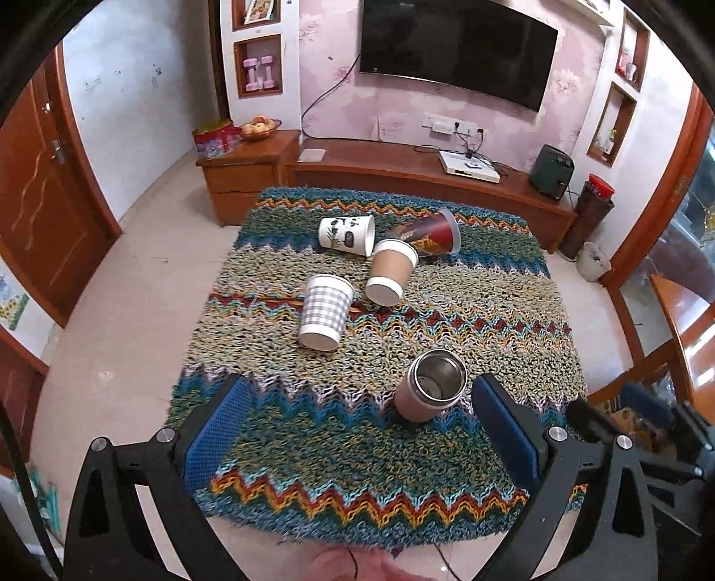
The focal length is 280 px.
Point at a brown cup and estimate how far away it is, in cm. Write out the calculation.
Position in the image: (396, 259)
Edge pixels: (376, 302), (402, 240)
Size in pixels = √((402 - 376)² + (302 - 240)²) = 67 px
Actual size ≈ 10.1 cm
Distance from the camera = focal length × actual size / size in pixels = 280 × 10.1 / 67 = 42.2 cm
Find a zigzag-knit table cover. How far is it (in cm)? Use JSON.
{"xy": [324, 461], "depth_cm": 28.6}
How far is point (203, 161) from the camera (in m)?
1.112
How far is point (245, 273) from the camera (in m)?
0.449
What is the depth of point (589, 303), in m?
1.302
